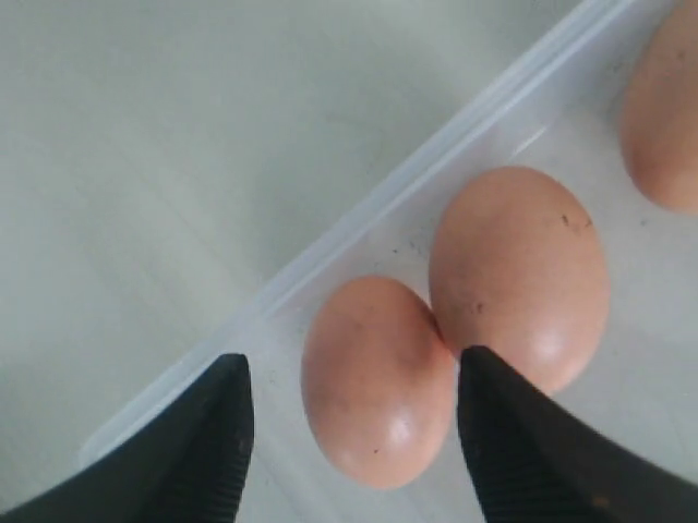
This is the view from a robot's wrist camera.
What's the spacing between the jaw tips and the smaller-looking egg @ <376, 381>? About 12 mm
